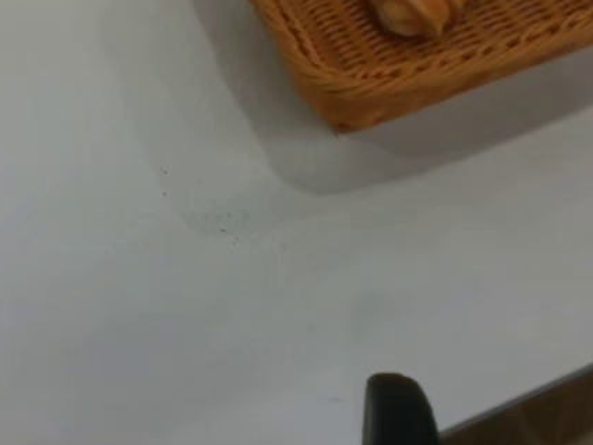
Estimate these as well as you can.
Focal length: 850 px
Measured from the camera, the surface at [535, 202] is 497 millimetres away.
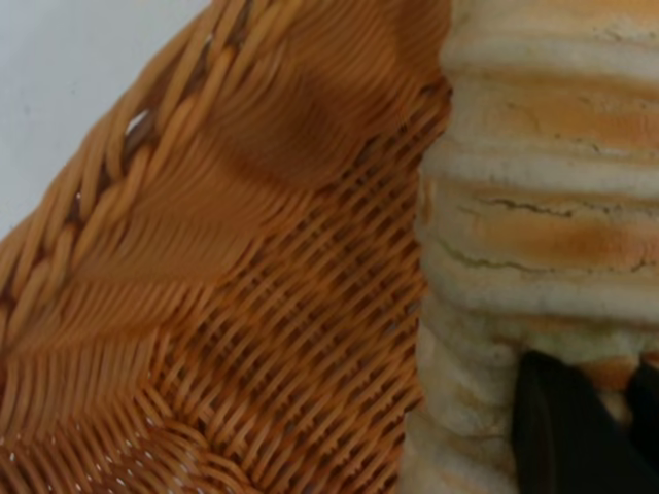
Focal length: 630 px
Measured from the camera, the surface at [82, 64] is 228 millimetres away.
